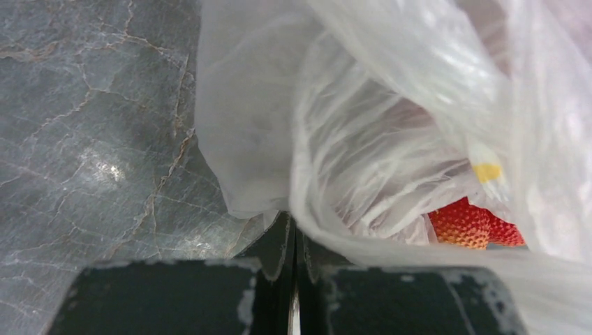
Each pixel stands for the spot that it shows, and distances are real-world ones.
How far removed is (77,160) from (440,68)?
0.175 m

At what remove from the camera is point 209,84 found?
0.461ft

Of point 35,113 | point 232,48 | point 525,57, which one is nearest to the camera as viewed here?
point 35,113

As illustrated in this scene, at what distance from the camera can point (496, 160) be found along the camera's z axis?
16.9 centimetres

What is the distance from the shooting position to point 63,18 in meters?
0.110

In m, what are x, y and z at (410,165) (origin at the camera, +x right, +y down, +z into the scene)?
(0.061, -0.002, 0.169)

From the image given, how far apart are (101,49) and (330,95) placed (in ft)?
0.338

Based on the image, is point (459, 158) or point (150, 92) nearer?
point (150, 92)

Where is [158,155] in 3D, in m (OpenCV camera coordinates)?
(-0.064, -0.006, 0.136)

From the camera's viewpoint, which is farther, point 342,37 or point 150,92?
point 342,37

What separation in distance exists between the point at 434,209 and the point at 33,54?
20.0 centimetres

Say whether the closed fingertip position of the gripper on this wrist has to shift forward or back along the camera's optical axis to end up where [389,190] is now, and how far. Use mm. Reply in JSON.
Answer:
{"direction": "forward", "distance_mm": 21}

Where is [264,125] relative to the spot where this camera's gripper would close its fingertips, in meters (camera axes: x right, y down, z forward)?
(-0.016, -0.041, 0.006)

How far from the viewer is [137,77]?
0.124 m

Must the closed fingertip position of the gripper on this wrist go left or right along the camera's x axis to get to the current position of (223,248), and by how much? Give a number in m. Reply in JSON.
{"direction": "left", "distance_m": 0.039}

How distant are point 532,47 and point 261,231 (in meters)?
0.180

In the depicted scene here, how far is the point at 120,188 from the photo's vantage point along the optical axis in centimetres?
13.2

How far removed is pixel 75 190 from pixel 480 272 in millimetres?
147

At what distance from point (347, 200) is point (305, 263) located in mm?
91

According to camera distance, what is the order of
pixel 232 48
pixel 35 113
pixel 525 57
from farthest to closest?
1. pixel 525 57
2. pixel 232 48
3. pixel 35 113

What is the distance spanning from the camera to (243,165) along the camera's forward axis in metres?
0.155

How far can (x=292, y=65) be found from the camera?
153mm

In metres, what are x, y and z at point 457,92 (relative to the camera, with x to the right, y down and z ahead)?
(0.083, -0.041, 0.160)

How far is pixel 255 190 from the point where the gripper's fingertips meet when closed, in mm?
26

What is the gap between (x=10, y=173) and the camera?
11.5 centimetres

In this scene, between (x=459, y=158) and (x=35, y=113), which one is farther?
(x=459, y=158)

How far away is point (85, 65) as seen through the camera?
116 mm
